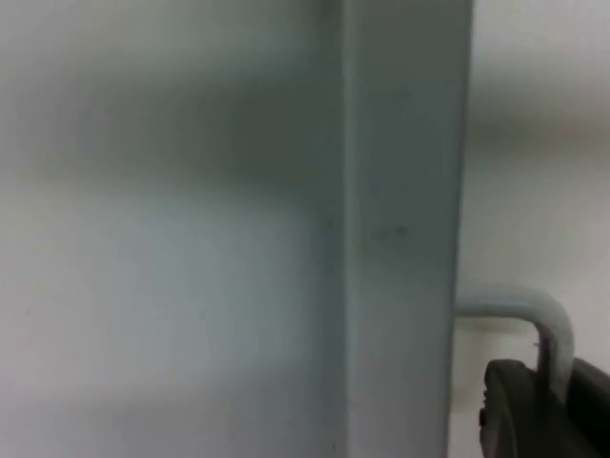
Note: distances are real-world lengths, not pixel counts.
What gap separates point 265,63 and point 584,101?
0.237 feet

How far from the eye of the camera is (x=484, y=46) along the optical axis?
0.12 meters

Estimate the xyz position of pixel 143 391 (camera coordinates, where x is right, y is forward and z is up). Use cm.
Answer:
(-5.0, 17.9, -4.6)

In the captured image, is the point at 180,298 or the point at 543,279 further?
the point at 180,298

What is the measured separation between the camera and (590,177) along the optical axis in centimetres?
12.2

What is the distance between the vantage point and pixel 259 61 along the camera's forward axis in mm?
143

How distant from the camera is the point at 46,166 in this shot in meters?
0.16

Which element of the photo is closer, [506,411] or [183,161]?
[506,411]

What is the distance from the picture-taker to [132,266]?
0.543 ft

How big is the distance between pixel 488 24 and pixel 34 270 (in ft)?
0.45

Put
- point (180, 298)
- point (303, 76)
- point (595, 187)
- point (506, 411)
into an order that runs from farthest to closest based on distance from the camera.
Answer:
point (180, 298)
point (303, 76)
point (595, 187)
point (506, 411)

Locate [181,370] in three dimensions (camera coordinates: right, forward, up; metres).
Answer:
(-0.038, 0.174, -0.039)

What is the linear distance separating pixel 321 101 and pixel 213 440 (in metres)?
0.11

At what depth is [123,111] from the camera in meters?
0.15

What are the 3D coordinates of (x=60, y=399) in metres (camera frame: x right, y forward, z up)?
(-0.077, 0.184, -0.050)

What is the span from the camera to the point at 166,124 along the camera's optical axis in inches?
5.93

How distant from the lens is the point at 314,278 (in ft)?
0.52

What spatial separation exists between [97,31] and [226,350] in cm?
9.1

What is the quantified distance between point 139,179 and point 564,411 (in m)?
0.12

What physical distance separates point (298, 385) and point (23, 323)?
0.08 meters

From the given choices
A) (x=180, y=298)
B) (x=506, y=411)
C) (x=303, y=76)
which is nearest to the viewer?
(x=506, y=411)

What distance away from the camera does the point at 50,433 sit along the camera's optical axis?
0.19 meters

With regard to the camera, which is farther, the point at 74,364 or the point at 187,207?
the point at 74,364
